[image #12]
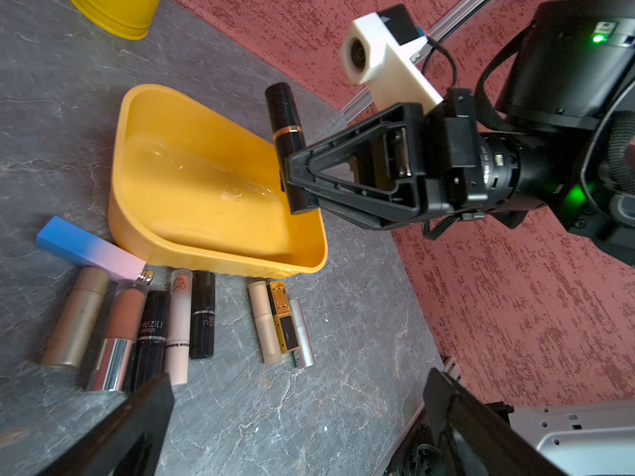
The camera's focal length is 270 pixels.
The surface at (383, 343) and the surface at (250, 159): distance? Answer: 14.9 in
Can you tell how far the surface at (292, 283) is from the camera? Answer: 14.9 in
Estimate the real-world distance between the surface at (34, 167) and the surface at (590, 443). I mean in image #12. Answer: 22.8 in
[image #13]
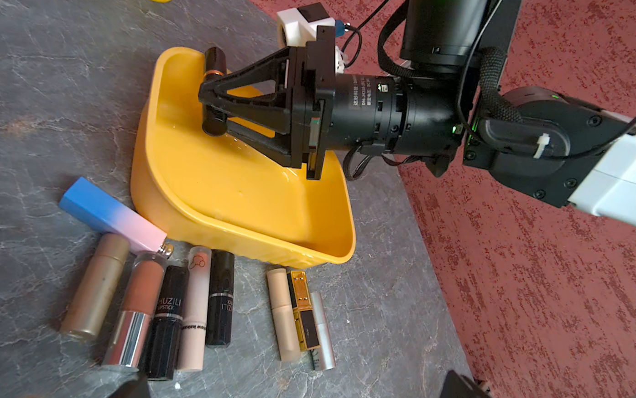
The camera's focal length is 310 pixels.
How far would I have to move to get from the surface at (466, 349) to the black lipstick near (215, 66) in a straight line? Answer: 30.1 in
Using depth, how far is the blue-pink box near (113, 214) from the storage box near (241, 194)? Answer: 5.7 in
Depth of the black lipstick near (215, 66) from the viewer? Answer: 10.4 in
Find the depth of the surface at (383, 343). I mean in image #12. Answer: 19.7 in
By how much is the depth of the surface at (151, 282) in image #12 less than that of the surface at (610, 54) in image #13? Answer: 16.8 in
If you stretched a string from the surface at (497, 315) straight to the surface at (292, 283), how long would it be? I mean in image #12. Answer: 21.9 in
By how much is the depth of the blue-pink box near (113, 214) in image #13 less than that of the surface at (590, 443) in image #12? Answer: 3.5 in
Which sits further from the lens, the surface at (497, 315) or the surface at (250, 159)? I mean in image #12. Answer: the surface at (497, 315)
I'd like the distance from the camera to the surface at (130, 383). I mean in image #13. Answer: 3.2 in
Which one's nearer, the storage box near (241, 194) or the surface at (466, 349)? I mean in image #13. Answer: the storage box near (241, 194)
